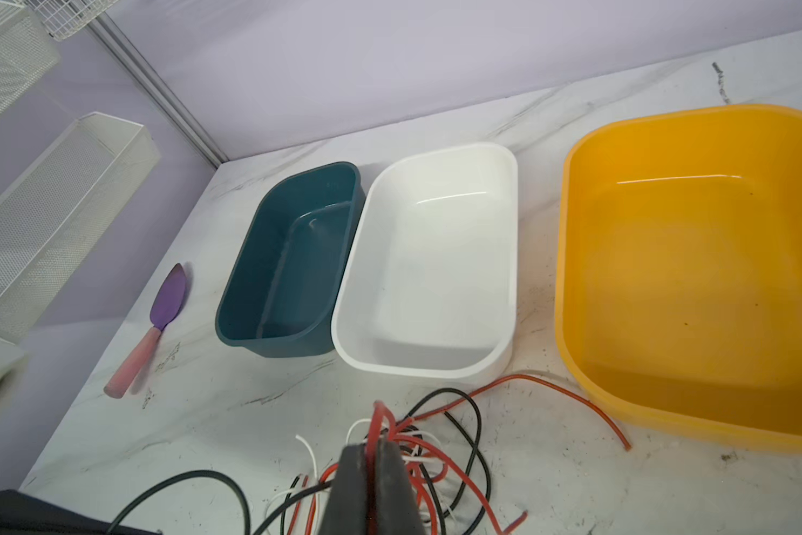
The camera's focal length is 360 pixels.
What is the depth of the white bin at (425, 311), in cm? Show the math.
Real size ≈ 16.6 cm
Edge pixels: (352, 247), (516, 268)
Size in the image = √((516 − 352)² + (268 − 247)²) = 165 px
Distance = focal length × real size ÷ size in the image = 360 × 16.6 ÷ 165 = 36.2 cm
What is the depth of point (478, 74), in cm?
53.3
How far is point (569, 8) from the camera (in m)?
0.44
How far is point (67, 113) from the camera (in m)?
0.60
